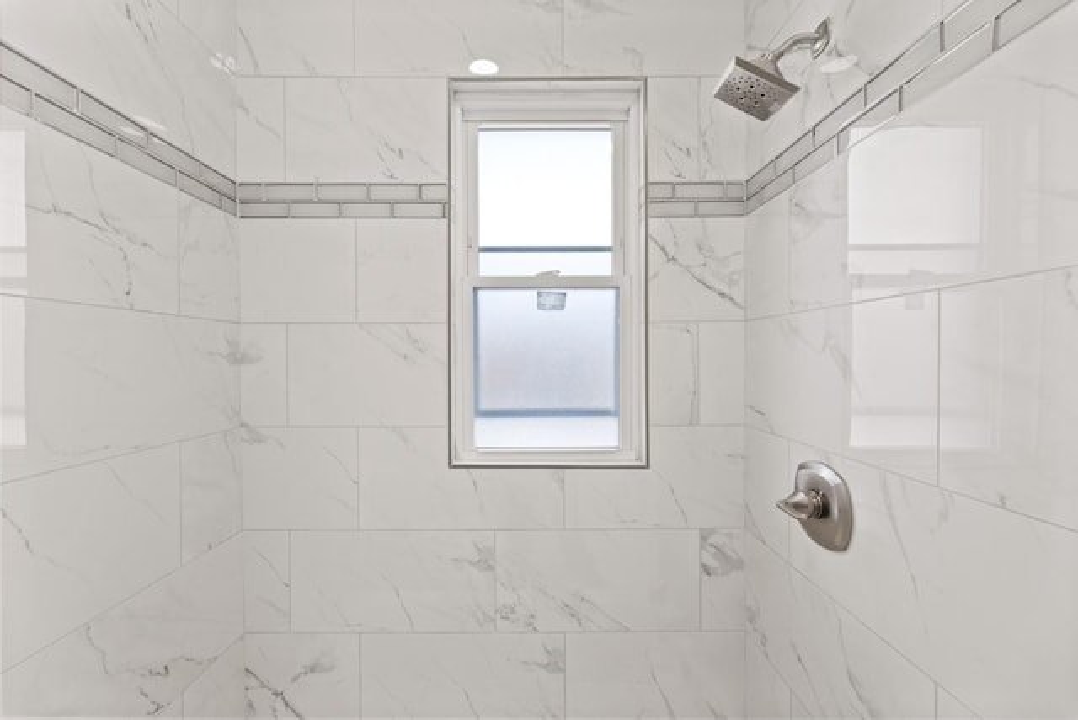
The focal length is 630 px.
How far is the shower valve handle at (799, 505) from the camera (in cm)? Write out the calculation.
Endpoints: (776, 507), (826, 501)
Real span ≈ 9.7 cm
Span in pixels = √((826 - 776)² + (507 - 501)²) = 50 px
Distance from the camera = focal length × real span / span in pixels = 630 × 9.7 / 50 = 122.2 cm
